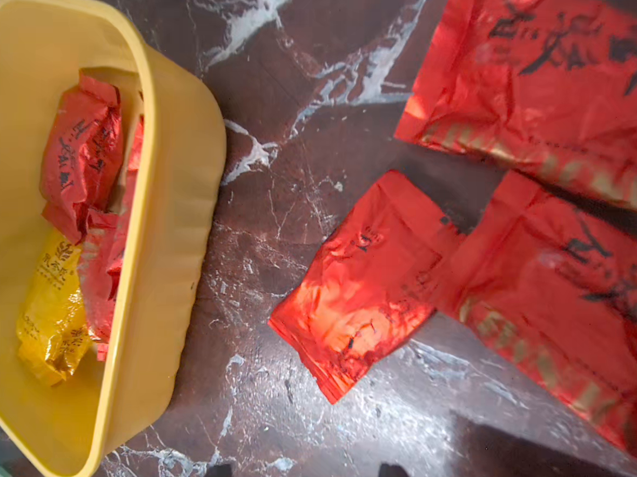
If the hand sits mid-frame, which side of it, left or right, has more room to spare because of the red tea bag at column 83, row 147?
Right
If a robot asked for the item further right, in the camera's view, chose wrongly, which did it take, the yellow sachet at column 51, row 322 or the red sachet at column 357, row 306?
The yellow sachet
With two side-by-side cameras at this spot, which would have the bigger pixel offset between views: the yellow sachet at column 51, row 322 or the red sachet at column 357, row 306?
The red sachet
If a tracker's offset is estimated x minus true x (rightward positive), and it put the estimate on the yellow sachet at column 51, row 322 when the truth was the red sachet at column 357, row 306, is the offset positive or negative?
Negative
